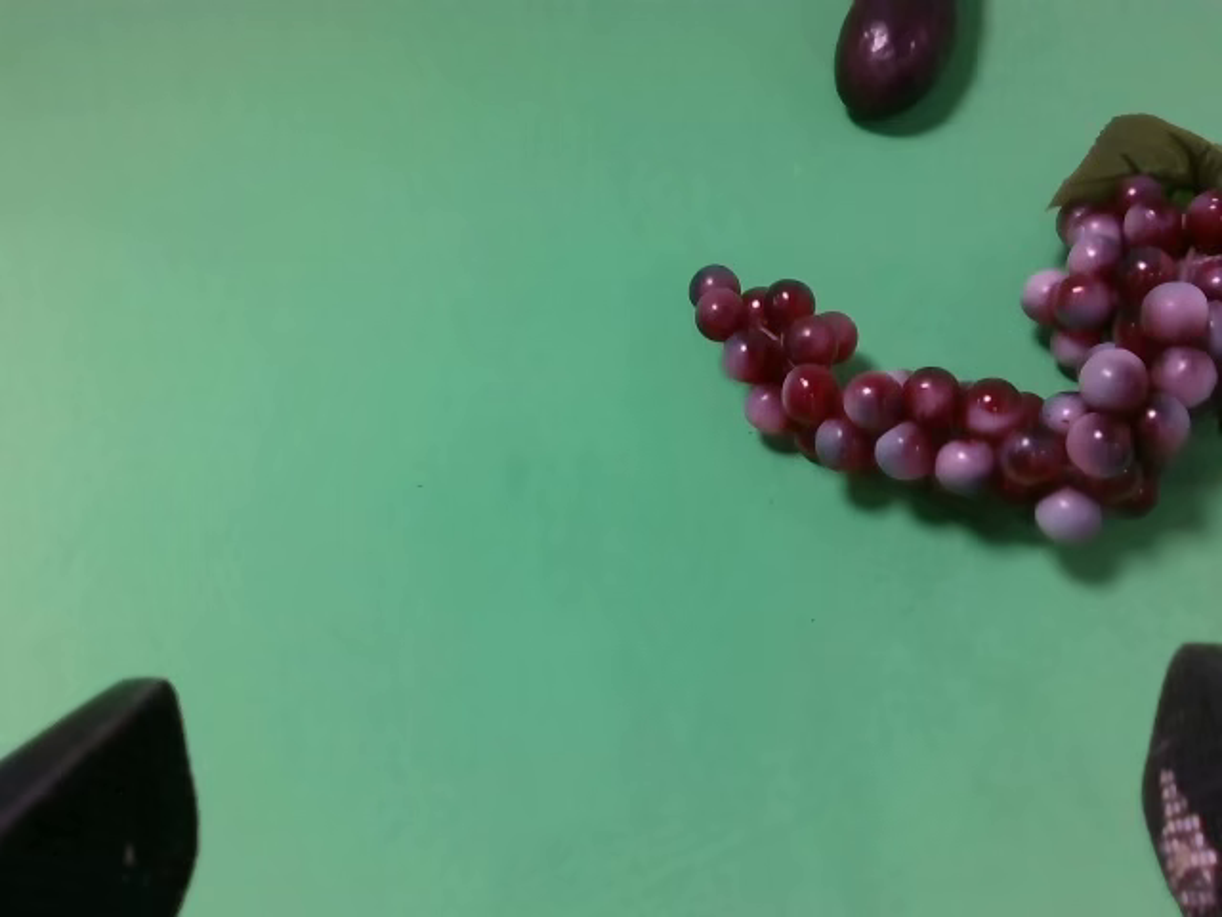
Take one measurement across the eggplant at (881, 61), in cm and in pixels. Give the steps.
Actual size ≈ 4.0 cm
Edge pixels: (835, 61), (944, 61)
Size in the image = 944 - 835 = 109 px
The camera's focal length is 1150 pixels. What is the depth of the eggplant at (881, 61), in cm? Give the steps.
Depth = focal length · actual size / size in the image = 1150 · 4.0 / 109 = 42.2 cm
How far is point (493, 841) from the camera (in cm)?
29.7
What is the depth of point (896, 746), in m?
0.303
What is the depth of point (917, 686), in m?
0.312
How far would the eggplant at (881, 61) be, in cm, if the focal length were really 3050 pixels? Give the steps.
Depth = focal length · actual size / size in the image = 3050 · 4.0 / 109 = 111.9 cm
